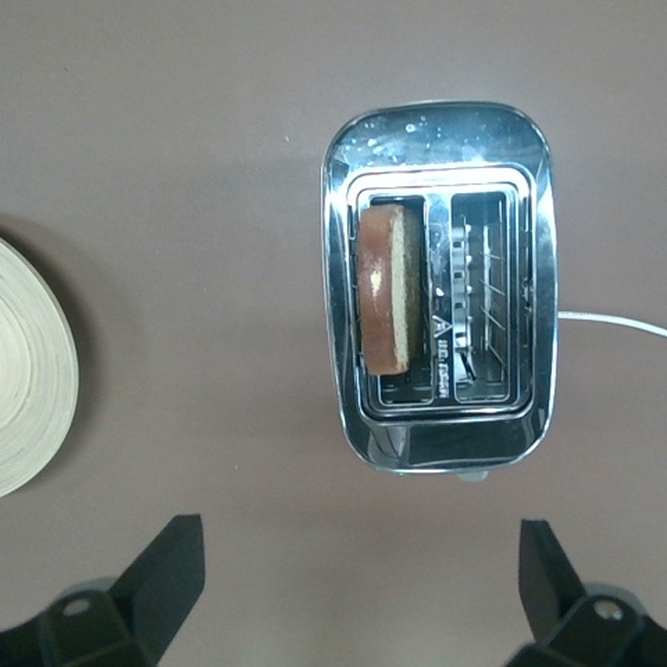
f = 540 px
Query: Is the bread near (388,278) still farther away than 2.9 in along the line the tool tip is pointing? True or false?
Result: true
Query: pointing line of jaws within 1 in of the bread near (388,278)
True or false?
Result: false
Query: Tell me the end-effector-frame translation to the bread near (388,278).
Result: right 0.2 in, up 3.0 in, forward 5.8 in
